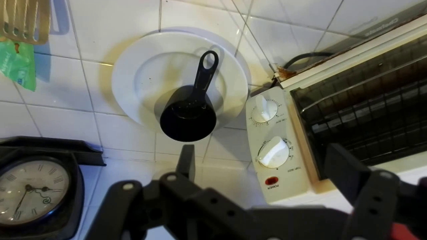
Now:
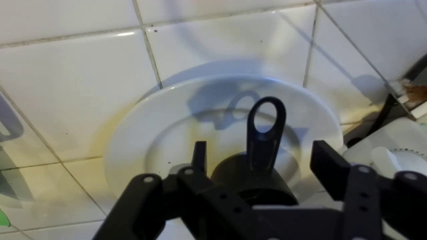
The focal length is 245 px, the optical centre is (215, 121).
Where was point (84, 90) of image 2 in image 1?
[116, 19]
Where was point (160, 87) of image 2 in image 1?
[159, 31]
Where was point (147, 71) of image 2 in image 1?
[155, 20]
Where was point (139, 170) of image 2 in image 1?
[130, 80]
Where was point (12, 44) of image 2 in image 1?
out of view
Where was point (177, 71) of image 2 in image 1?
[171, 25]
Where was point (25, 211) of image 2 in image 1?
[38, 88]
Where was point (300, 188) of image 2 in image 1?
[221, 118]
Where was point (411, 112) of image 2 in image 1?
[281, 83]
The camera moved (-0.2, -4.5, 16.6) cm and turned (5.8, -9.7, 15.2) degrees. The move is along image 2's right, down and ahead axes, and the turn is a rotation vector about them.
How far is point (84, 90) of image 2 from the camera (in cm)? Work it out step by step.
Same point in image 1: (116, 19)
Lens distortion: small
Corrected for the turn = (116, 19) rotated by (-5.8, 9.7, -15.2) degrees = (146, 73)
Disparity in x = 146 - 84 = 62 px
Pixels from centre = 146 - 215 = -69 px
Depth = (focal length × move right - pixels from centre × move ahead) / disparity = (245 × (-0.2) - (-69) × 16.6) / 62 = (-49 - (-1145.4)) / 62 = 1096.4 / 62 = 17.7 cm
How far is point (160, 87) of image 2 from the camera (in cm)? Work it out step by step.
Same point in image 1: (159, 31)
Lens distortion: small
Corrected for the turn = (159, 31) rotated by (-5.8, 9.7, -15.2) degrees = (185, 72)
Disparity in x = 185 - 160 = 25 px
Pixels from centre = 185 - 215 = -30 px
Depth = (focal length × move right - pixels from centre × move ahead) / disparity = (245 × (-0.2) - (-30) × 16.6) / 25 = (-49 - (-498)) / 25 = 449 / 25 = 18.0 cm
